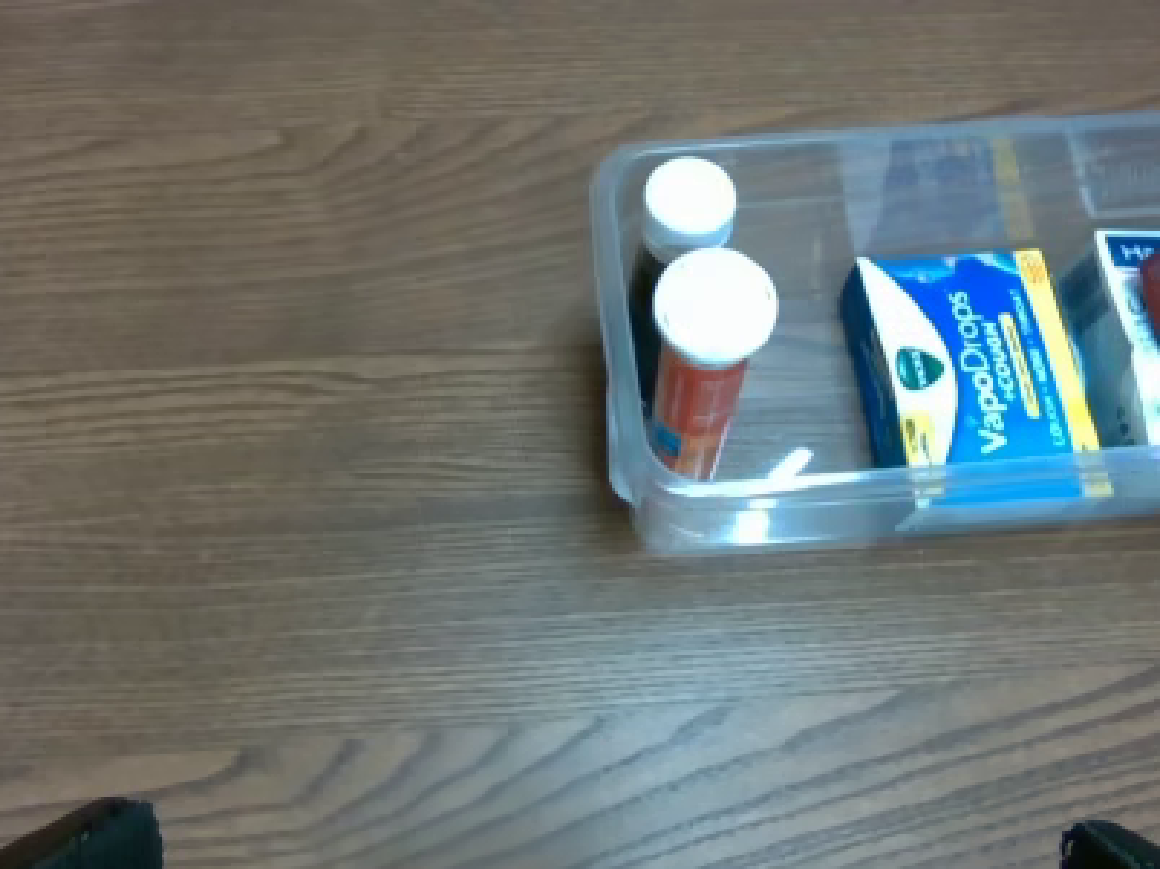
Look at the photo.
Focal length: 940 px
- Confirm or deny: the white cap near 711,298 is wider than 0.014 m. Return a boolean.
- True
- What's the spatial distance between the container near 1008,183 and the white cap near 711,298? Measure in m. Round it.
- 0.18 m.
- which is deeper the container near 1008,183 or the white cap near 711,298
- The container.
